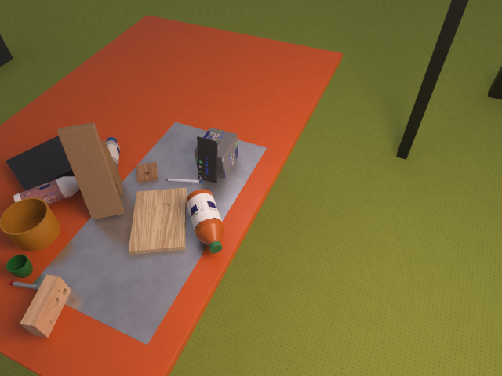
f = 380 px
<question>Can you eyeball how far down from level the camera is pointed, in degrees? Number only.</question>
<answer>49</answer>
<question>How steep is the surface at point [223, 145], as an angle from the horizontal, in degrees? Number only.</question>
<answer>1</answer>
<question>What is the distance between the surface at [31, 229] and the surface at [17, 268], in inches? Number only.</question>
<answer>4</answer>
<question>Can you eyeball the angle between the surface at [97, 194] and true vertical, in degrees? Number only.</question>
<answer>16</answer>
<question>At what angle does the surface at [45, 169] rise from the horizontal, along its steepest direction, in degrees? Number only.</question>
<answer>0</answer>
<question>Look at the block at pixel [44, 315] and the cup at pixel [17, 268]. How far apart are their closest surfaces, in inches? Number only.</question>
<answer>3</answer>
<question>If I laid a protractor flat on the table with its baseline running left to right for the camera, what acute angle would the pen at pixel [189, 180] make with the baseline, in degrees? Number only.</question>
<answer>6</answer>
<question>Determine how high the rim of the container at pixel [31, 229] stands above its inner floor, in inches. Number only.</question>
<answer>3</answer>
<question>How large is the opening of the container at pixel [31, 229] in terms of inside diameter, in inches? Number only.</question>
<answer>4</answer>
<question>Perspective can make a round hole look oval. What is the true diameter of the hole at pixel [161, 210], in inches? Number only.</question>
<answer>2</answer>
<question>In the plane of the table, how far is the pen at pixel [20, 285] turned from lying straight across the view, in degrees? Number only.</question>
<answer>10</answer>
